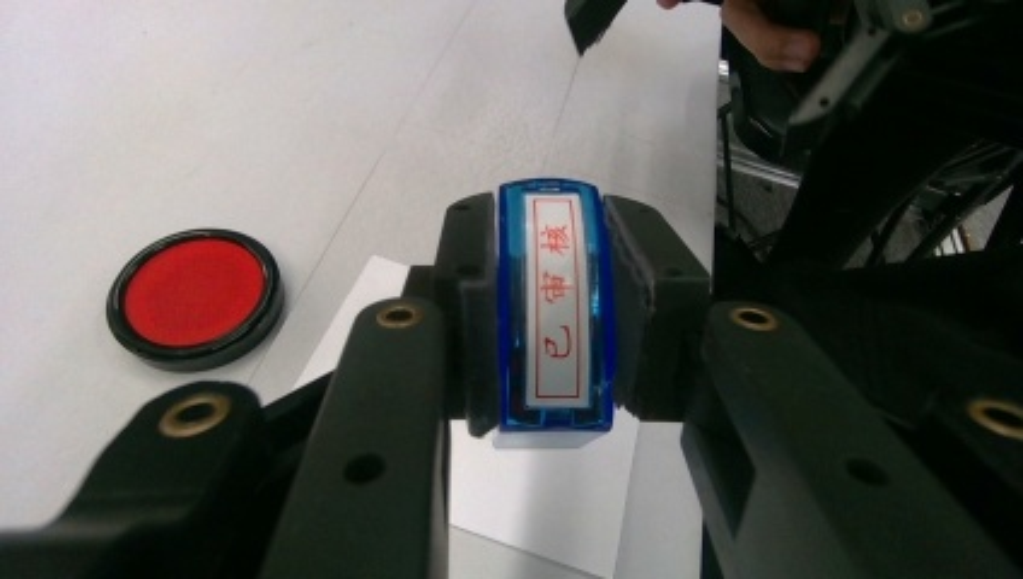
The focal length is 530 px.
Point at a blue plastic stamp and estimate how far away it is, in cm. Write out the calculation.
Location: (556, 305)
Opposite edges: (557, 179), (557, 430)
Size in pixels = 430 - 179 = 251 px
True size ≈ 4.8 cm
Depth = focal length × true size / size in pixels = 530 × 4.8 / 251 = 10.1 cm
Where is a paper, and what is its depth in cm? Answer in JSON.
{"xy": [539, 500], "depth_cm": 21.2}
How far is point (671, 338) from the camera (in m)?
0.087
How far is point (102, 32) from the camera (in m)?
0.328
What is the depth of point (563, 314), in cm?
9.3
